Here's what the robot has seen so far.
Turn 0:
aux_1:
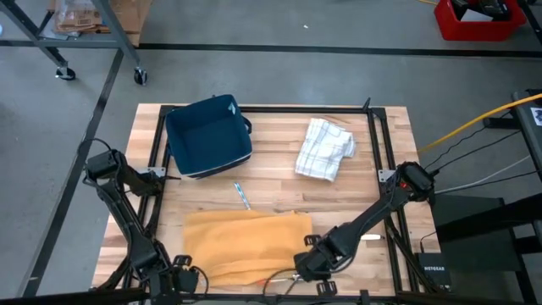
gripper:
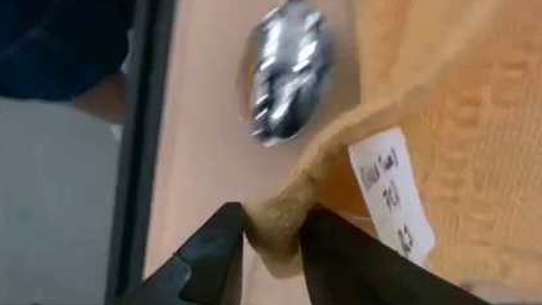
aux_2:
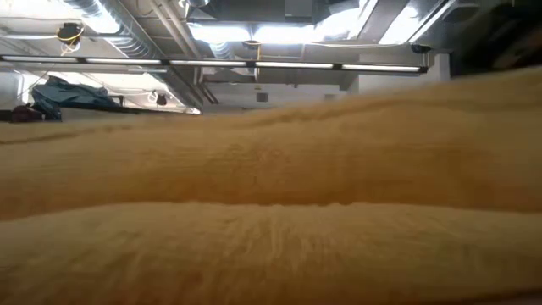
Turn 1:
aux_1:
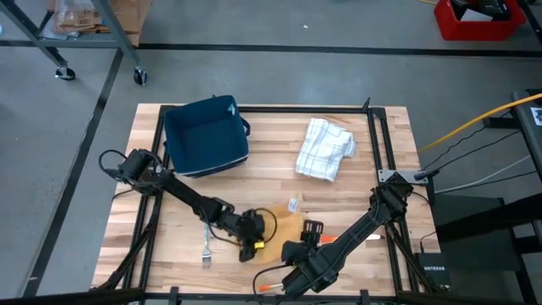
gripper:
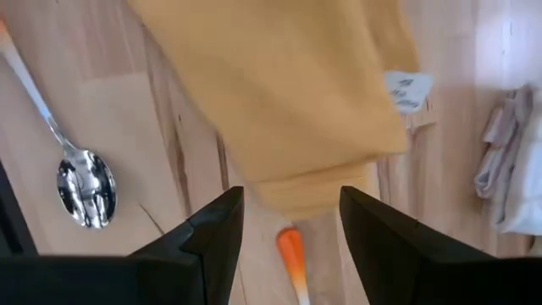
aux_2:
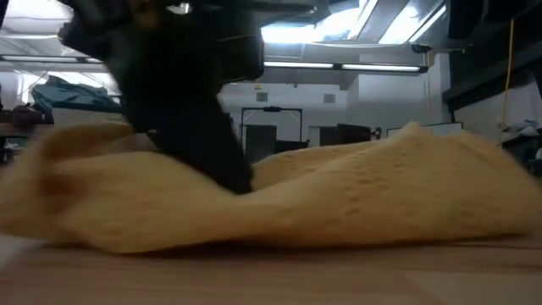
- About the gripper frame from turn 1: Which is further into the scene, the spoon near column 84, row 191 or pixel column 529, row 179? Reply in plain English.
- Between pixel column 529, row 179 and the spoon near column 84, row 191, the one that lies farther from the camera is pixel column 529, row 179.
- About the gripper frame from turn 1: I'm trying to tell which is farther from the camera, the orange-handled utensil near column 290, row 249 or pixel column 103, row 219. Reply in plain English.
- Of the orange-handled utensil near column 290, row 249 and pixel column 103, row 219, the camera is farther from the orange-handled utensil near column 290, row 249.
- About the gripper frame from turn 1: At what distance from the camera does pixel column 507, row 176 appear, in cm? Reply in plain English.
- As far as I can tell, pixel column 507, row 176 is 28.3 cm from the camera.
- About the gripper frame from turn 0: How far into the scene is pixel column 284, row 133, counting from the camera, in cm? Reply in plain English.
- Pixel column 284, row 133 appears at a camera distance of 15.0 cm.
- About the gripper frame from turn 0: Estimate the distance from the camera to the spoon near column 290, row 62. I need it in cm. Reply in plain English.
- The spoon near column 290, row 62 has a depth from the camera of 14.6 cm.
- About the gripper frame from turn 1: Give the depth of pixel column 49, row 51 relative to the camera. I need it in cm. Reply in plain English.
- Relative to the camera, pixel column 49, row 51 sits at a depth of 17.1 cm.
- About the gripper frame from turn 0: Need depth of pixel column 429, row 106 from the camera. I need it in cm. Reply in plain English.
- Pixel column 429, row 106 lies at roughly 14.4 cm from the camera.
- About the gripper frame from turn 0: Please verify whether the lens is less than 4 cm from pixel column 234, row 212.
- no
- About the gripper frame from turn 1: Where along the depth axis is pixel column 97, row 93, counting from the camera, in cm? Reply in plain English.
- From where the picture was taken, pixel column 97, row 93 is about 18.3 cm away.
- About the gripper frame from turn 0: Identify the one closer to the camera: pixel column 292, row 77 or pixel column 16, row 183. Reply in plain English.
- Comparing pixel column 292, row 77 and pixel column 16, row 183, the smaller distance from the camera belongs to pixel column 292, row 77.
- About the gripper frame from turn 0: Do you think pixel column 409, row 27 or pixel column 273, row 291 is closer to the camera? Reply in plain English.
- In the comparison between pixel column 409, row 27 and pixel column 273, row 291, the closer to the camera is pixel column 409, row 27.
